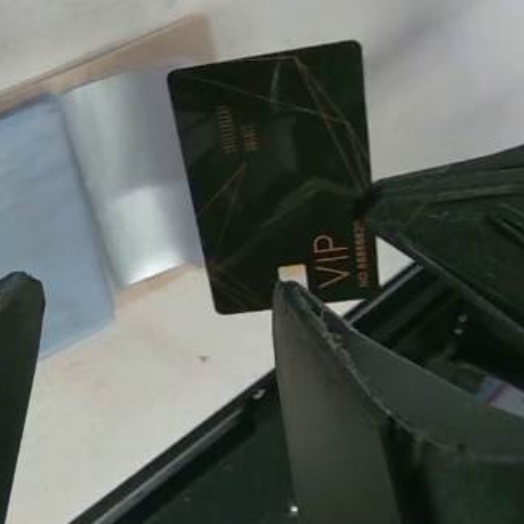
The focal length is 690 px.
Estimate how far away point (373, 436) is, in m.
0.07
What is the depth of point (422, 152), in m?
0.40
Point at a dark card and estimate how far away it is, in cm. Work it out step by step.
Pixel: (272, 123)
Edges: (263, 57), (297, 265)
Apparent size = sqrt((297 - 263)**2 + (265 - 57)**2) = 211 px
Physical size ~ 6.6 cm
Depth = focal length * physical size / apparent size = 690 * 6.6 / 211 = 21.6 cm
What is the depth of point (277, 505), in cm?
42.2
